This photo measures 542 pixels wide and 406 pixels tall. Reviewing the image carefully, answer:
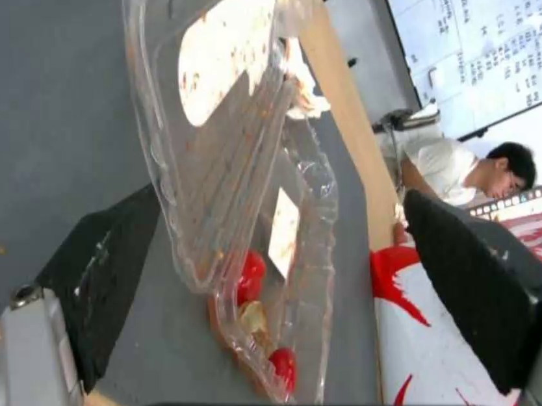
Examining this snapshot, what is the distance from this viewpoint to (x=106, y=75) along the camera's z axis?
0.150 metres

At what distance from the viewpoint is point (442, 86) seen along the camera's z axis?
2.921 meters

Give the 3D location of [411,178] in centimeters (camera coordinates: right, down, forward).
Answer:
(83.8, -11.2, 192.5)

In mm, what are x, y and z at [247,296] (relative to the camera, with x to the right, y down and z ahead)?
(-14, 42, 189)

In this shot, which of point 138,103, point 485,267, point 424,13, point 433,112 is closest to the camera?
point 485,267

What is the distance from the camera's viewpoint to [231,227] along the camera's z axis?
0.198 m

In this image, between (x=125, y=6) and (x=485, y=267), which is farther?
(x=125, y=6)

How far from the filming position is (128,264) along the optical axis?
9.5 cm

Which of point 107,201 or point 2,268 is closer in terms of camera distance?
point 2,268

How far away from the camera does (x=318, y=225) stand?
284 millimetres

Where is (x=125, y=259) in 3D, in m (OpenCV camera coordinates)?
(-0.044, 0.013, 0.093)

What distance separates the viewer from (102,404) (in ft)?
0.389

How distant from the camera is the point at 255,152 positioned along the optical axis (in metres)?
0.241

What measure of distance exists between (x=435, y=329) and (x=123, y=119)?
1.183 feet

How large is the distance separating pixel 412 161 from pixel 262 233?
2009 millimetres

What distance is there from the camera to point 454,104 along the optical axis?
9.881ft

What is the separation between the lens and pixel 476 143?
303.2cm

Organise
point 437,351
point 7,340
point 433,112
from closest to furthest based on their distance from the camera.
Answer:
point 7,340 → point 437,351 → point 433,112

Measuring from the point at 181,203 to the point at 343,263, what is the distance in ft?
0.820

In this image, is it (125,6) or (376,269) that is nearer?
(125,6)

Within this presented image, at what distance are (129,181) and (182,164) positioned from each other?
36mm

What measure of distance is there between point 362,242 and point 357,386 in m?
0.173

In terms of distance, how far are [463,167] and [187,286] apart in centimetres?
223.5
